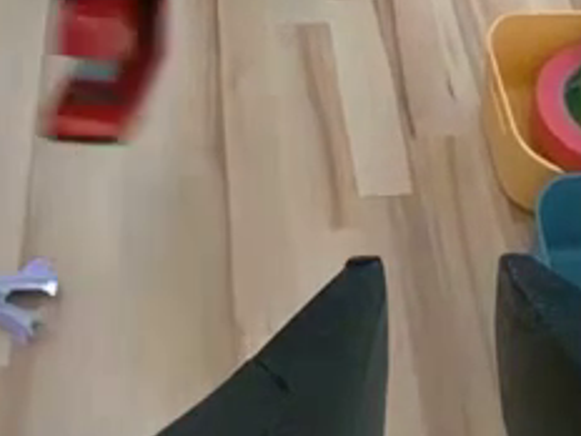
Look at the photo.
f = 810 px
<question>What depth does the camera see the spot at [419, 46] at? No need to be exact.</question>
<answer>68 cm.</answer>
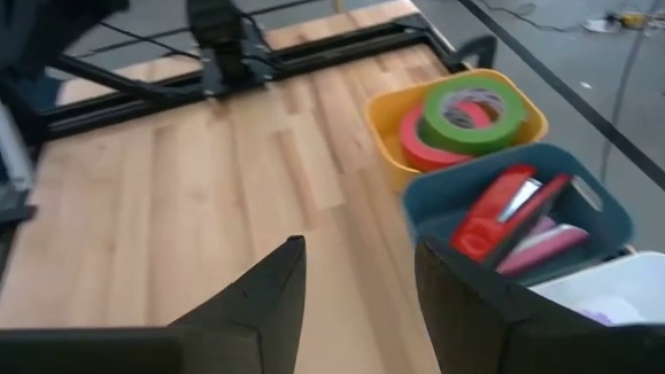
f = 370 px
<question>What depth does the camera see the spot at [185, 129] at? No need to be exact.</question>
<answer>64 cm.</answer>
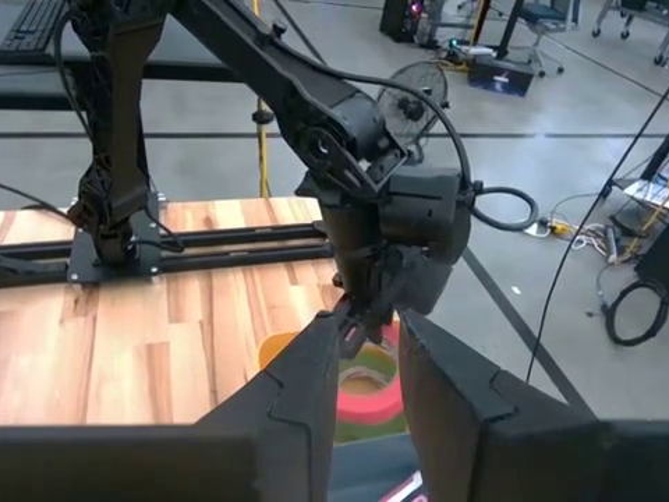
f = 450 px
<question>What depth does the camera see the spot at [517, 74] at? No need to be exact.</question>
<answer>413 cm.</answer>
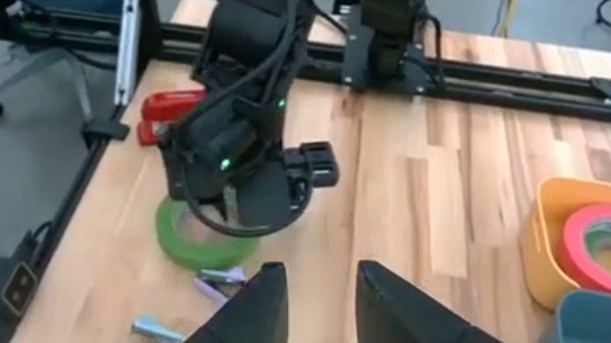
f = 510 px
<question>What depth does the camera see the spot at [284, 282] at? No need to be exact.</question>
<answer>9 cm.</answer>
